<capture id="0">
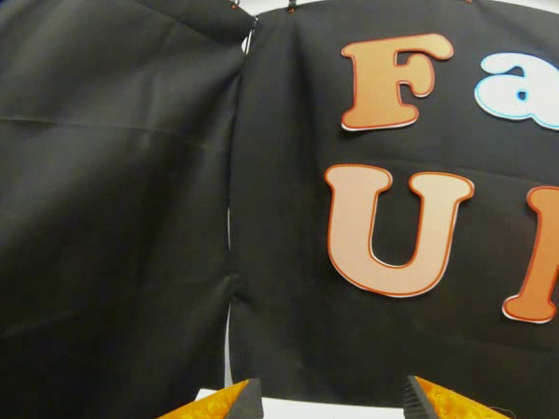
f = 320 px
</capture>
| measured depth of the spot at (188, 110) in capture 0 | 72 centimetres |
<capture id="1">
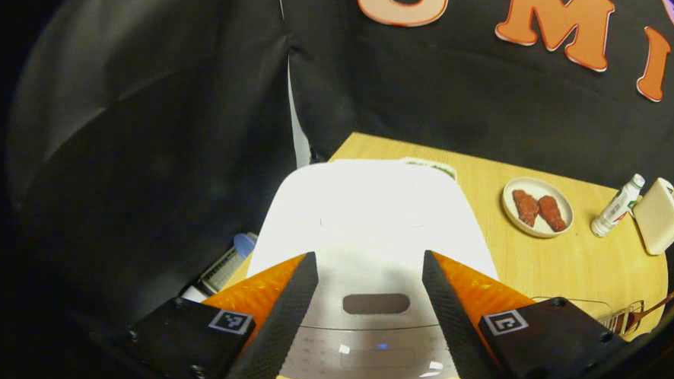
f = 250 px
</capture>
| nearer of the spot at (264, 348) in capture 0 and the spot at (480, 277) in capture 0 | the spot at (480, 277) in capture 0 |
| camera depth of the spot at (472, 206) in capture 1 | 41 centimetres |
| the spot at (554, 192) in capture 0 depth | 43 centimetres |
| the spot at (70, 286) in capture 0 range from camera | 47 centimetres |
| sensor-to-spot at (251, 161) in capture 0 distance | 84 centimetres |
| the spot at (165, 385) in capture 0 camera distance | 64 centimetres |
